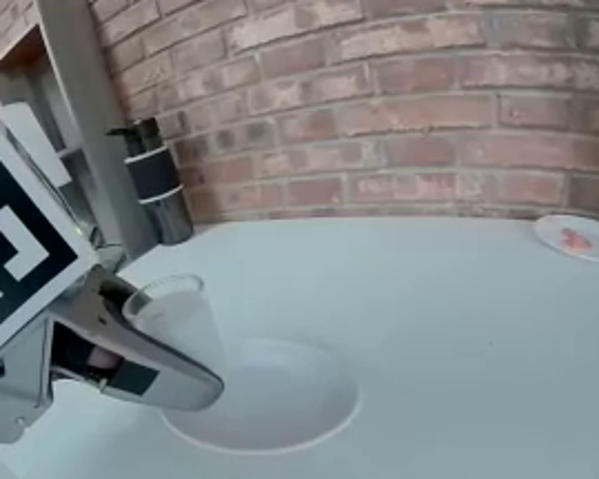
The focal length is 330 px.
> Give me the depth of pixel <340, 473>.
0.19 meters.
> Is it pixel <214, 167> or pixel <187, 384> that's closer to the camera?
Pixel <187, 384> is closest.
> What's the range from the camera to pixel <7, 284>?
Maybe 0.10 meters.
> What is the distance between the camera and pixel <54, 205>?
Estimated at 0.11 meters.
